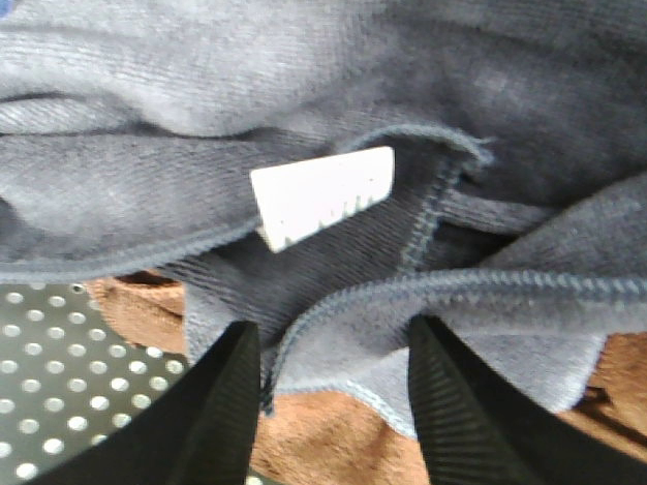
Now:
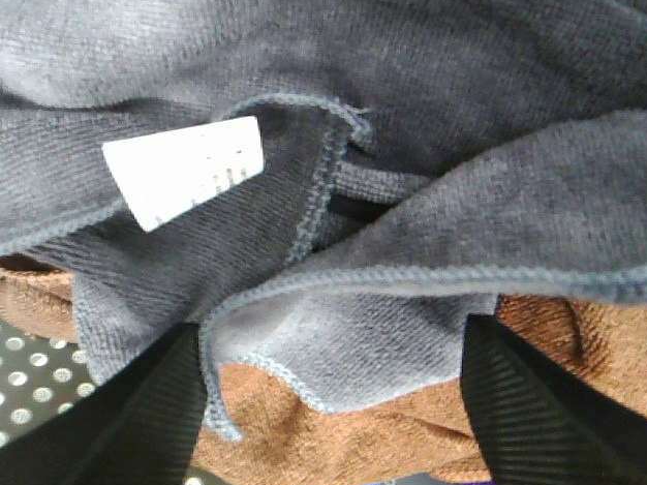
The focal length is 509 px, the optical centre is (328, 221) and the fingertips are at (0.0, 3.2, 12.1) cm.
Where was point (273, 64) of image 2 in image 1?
[388, 96]
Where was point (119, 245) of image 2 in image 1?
[236, 264]
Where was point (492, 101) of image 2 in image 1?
[612, 134]
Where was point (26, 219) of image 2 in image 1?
[162, 237]
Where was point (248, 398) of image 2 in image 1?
[334, 418]
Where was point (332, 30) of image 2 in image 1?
[451, 64]
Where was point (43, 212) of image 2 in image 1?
[179, 231]
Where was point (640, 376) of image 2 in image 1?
out of view
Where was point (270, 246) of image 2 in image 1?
[374, 270]
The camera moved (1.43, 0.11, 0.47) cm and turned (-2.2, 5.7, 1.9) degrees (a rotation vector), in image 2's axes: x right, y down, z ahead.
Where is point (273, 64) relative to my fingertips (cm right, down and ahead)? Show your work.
Same point in image 1: (388, 96)
Lens distortion: small
With the camera's turn undone = (388, 96) rotated by (2.2, -5.7, -1.9) degrees = (333, 75)
Disparity in x = 333 - 273 = 60 px
Pixels from centre = 333 - 328 = 5 px
Depth = (focal length * move right - pixels from centre * move ahead) / disparity = (509 * 1.43 - 5 * 0.47) / 60 = (727.87 - 2.35) / 60 = 725.52 / 60 = 12.1 cm
Right of the camera = (x - centre x) * depth / focal length = (273 - 328) * 12.1 / 509 = -1.3 cm
Down from the camera = (y - centre y) * depth / focal length = (64 - 221) * 12.1 / 509 = -3.7 cm
From the fingertips = (right, down, depth) - fingertips = (-1.3, -3.7, 12.1) - (0.0, 3.2, 12.1) = (-1.3, -6.9, 0.0) cm
Is that point where the fingertips would close? no
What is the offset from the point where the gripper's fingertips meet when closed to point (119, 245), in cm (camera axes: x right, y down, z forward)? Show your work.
Same point in image 1: (236, 264)
Lens distortion: small
With the camera's turn undone = (236, 264) rotated by (2.2, -5.7, -1.9) degrees = (184, 249)
Disparity in x = 184 - 119 = 65 px
Pixels from centre = 184 - 328 = -144 px
Depth = (focal length * move right - pixels from centre * move ahead) / disparity = (509 * 1.43 - (-144) * 0.47) / 65 = (727.87 - (-67.68)) / 65 = 795.55 / 65 = 12.2 cm
Right of the camera = (x - centre x) * depth / focal length = (119 - 328) * 12.2 / 509 = -5.0 cm
Down from the camera = (y - centre y) * depth / focal length = (245 - 221) * 12.2 / 509 = 0.6 cm
From the fingertips = (right, down, depth) - fingertips = (-5.0, 0.6, 12.2) - (0.0, 3.2, 12.1) = (-5.0, -2.6, 0.1) cm
Is that point where the fingertips would close? no
